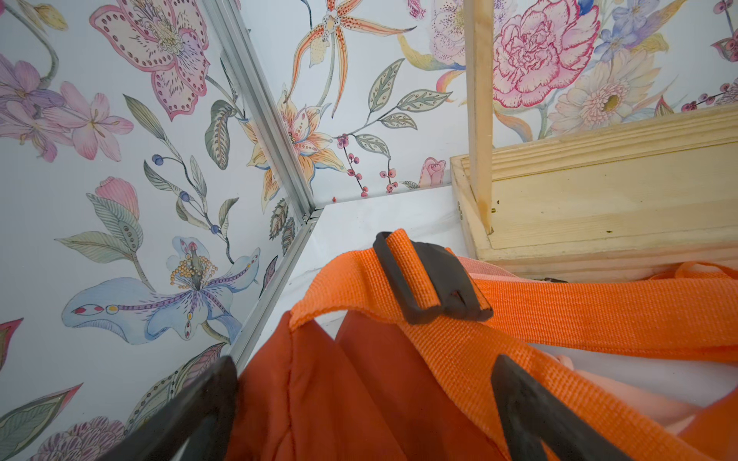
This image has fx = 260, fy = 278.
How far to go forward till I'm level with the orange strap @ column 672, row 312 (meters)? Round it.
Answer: Approximately 0.03 meters.
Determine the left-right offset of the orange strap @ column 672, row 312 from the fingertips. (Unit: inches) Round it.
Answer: Around 6 inches right.
